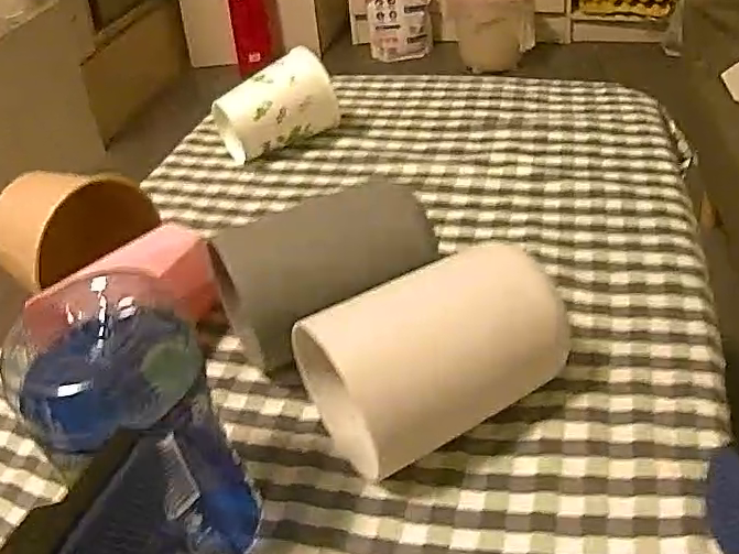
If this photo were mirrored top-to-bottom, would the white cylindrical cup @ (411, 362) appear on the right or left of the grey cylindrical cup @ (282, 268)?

right

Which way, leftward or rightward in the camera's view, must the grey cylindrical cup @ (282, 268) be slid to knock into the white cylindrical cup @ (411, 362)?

rightward

